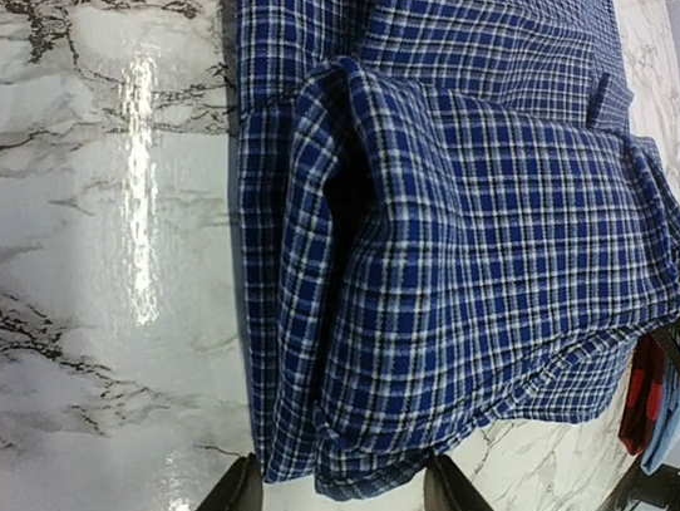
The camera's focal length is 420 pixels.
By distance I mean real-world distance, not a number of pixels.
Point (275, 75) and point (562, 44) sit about 10.7 cm from each other.
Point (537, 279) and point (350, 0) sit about 9.5 cm from each other.
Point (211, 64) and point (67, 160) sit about 4.5 cm from each other.
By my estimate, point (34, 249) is 8.1 cm from the camera.
